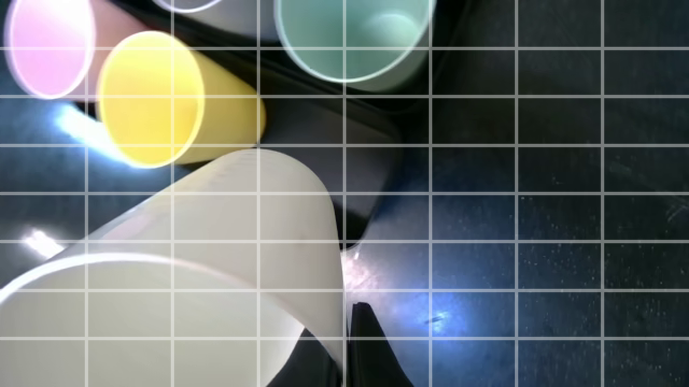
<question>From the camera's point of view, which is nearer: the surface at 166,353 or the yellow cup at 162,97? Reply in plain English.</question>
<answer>The nearer one is the surface at 166,353.</answer>
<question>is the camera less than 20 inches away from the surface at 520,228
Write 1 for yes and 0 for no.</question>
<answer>1</answer>
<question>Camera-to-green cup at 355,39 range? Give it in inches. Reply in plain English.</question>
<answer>That's 9.4 inches.</answer>
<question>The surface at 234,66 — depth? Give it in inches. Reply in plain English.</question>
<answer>That's 10.7 inches.</answer>
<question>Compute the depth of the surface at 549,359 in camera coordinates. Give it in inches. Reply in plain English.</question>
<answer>Roughly 8.9 inches from the viewpoint.</answer>
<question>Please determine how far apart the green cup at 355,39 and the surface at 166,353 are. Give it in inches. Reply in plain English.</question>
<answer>The distance is about 8.4 inches.</answer>
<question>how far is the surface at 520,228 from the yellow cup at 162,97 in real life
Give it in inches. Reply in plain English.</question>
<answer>9.8 inches or so.</answer>
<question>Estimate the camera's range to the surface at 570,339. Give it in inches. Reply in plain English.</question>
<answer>Looks like 8.8 inches.</answer>
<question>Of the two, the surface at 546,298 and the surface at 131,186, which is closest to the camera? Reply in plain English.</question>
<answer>The surface at 546,298 is nearer the lens.</answer>
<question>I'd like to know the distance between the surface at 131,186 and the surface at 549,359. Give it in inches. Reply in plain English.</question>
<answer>Close to 13.9 inches.</answer>
